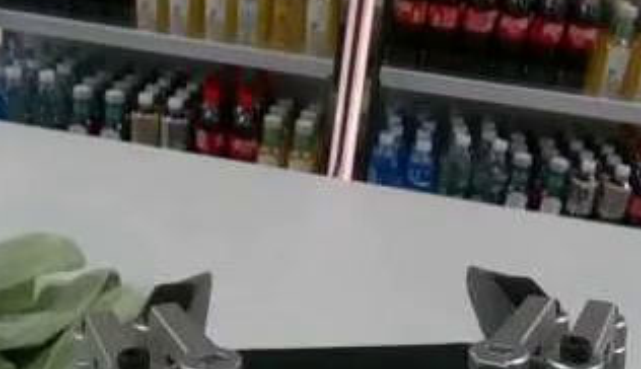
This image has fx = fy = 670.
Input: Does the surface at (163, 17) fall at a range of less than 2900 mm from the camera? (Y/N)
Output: Y.
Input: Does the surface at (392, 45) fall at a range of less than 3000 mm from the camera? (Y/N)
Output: Y.
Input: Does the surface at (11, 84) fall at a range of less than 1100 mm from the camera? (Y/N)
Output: N.
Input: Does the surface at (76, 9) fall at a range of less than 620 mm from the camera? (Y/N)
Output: N.
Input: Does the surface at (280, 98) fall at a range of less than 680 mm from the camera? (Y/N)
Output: N.
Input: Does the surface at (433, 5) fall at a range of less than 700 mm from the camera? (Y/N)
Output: N.
